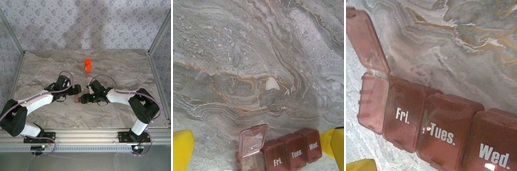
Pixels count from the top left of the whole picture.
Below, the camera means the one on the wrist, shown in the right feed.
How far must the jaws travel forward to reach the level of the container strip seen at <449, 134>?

0.009 m

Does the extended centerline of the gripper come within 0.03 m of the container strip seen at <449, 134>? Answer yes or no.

yes

